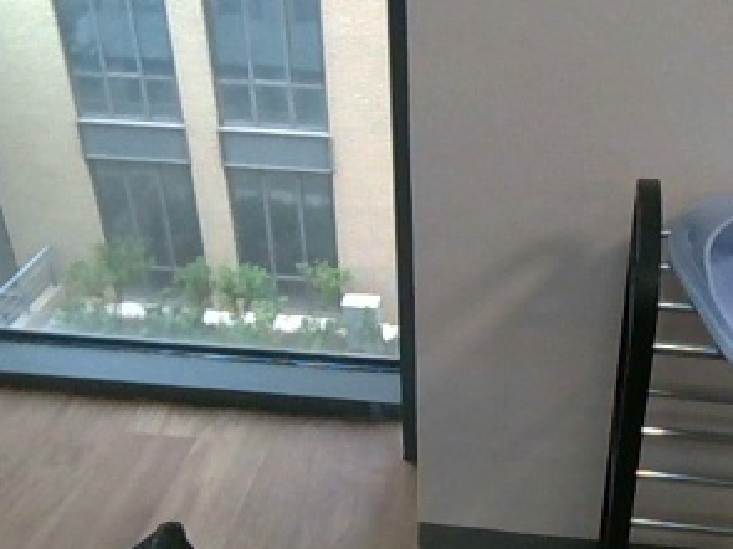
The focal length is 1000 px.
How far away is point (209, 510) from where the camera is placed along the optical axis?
4.037 ft

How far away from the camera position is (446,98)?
2.504ft

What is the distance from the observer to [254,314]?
1.491 m

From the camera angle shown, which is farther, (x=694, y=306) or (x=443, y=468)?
(x=443, y=468)

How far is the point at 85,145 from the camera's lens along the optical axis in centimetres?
143.3

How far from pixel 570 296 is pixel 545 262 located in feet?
0.121

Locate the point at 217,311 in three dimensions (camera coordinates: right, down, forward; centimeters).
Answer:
(-21.5, 5.7, 150.8)

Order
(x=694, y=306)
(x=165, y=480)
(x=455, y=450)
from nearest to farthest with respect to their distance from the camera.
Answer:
(x=694, y=306)
(x=455, y=450)
(x=165, y=480)

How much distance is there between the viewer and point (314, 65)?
1.284 meters

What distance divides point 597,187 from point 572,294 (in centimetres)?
9.7

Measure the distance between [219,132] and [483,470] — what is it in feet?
2.162

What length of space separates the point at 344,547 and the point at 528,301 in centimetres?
46.7

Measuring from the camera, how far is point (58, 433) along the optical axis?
1.406 meters

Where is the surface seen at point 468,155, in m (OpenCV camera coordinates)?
(0.081, -0.092, 0.780)

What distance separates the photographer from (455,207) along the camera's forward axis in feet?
2.633

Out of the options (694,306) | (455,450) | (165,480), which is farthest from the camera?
(165,480)

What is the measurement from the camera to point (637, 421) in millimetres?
648

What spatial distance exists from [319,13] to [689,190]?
2.079 feet

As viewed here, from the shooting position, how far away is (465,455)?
2.982 feet

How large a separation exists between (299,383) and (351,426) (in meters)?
0.113

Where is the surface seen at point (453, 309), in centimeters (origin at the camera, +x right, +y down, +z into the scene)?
(7.5, 3.0, 84.6)
